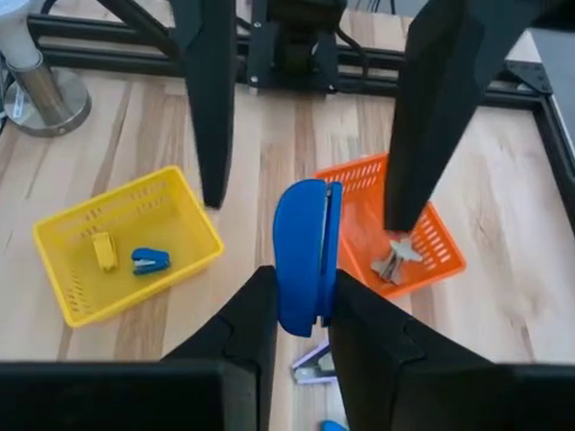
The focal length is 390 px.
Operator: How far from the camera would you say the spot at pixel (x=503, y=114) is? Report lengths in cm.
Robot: Maybe 58.7 cm.
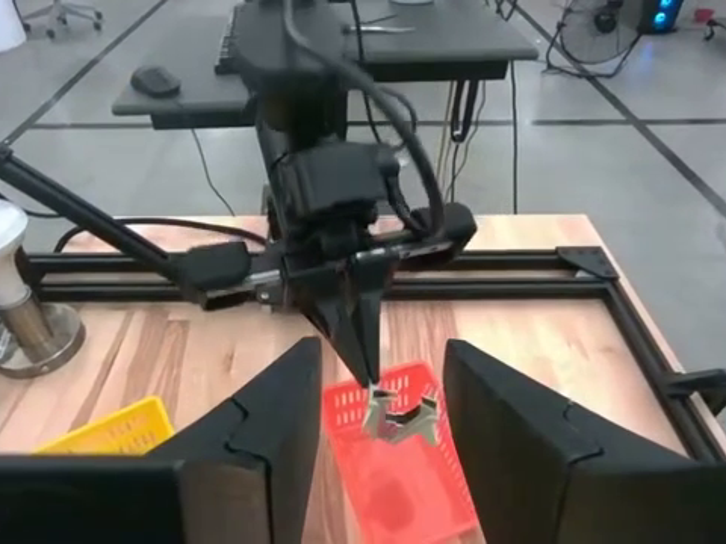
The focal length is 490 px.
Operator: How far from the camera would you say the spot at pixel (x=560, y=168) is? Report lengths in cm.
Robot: Maybe 262.2 cm.
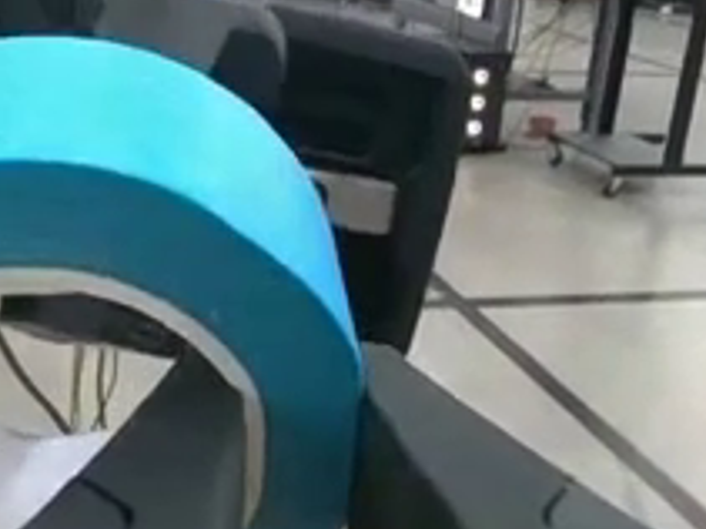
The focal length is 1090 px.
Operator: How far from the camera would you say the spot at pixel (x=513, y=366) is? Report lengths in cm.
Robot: Maybe 323.1 cm.
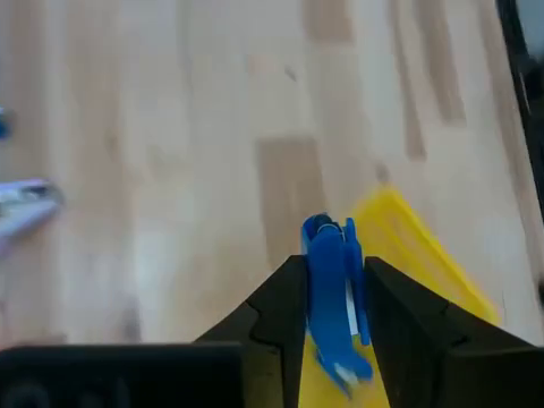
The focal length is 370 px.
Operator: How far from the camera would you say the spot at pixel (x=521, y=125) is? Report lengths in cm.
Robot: Maybe 29.8 cm.
